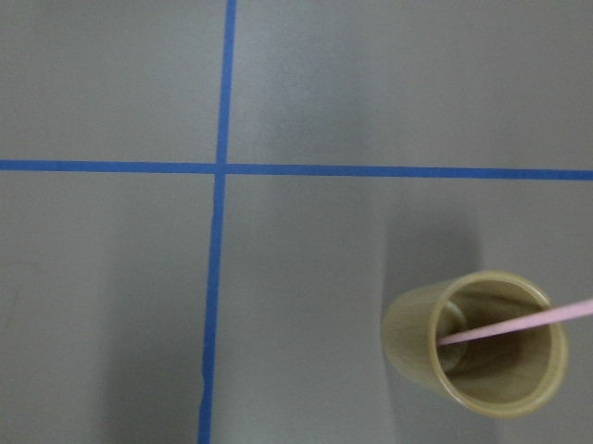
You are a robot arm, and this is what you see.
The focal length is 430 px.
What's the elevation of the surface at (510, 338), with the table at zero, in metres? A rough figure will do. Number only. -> 0.07
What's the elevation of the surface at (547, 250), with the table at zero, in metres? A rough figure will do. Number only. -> 0.00
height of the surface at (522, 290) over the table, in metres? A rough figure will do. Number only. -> 0.12
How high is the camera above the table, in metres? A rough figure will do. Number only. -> 0.38
